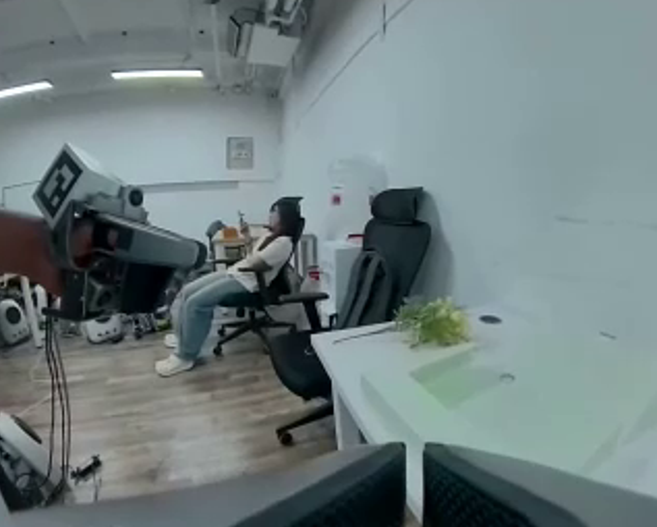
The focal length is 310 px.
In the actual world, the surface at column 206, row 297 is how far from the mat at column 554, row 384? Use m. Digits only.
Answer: 2.06
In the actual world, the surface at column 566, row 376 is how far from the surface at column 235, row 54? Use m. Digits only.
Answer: 4.61
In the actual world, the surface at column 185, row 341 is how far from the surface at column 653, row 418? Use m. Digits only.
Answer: 2.34
